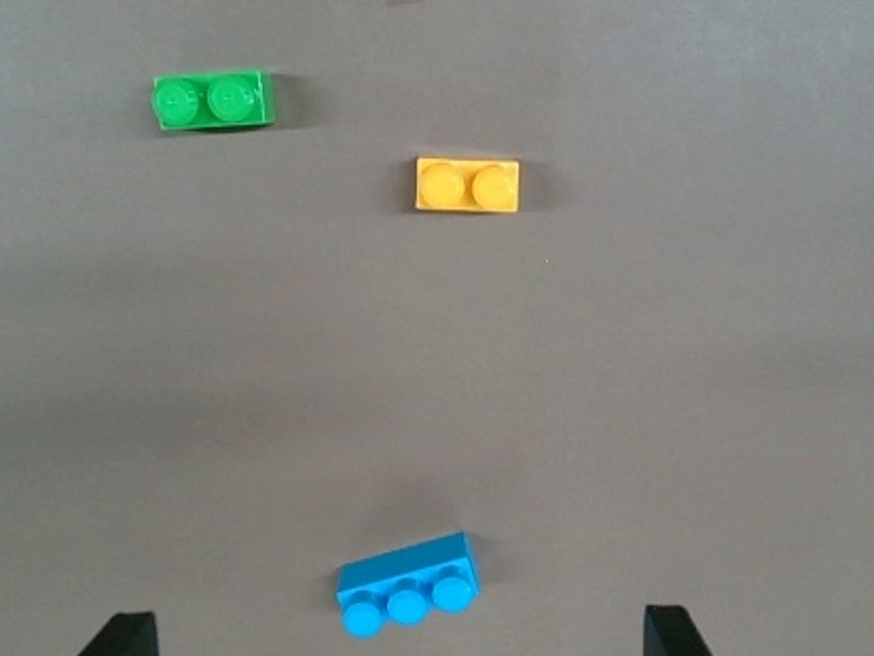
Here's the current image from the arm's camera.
how much to nudge the hand left or right for the yellow block
Answer: Right 0.3 inches
Starting from the current fingertip position, how should the arm move in the gripper frame to reach the green brick?
1. right 5.3 inches, down 6.3 inches, forward 12.8 inches
2. left 5.3 inches, up 6.3 inches, forward 12.8 inches
3. right 5.3 inches, up 6.3 inches, forward 12.8 inches
4. left 5.3 inches, down 6.3 inches, forward 12.8 inches
Answer: 2
Find the gripper-frame vertical offset from the pointing axis to the yellow block.
1. down 4.3 inches
2. up 4.3 inches
Answer: 2
If the gripper moves 10 inches in the direction it points, is it still short of the yellow block, or not?
1. Yes
2. No
Answer: 1
